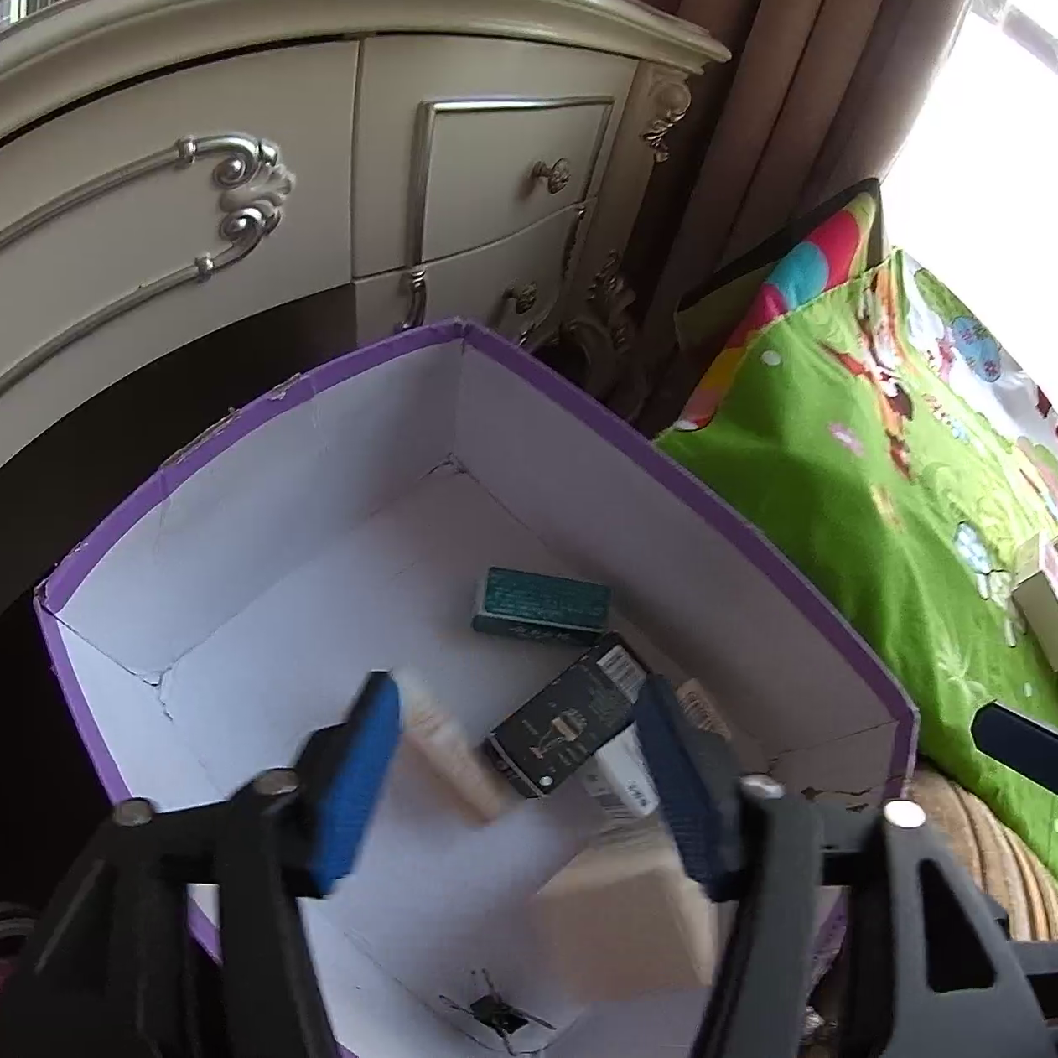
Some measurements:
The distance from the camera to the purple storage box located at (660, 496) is 9 in.
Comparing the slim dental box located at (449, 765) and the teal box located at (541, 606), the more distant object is the teal box.
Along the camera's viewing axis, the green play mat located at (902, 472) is 11 in out.
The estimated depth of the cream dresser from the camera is 7 in.
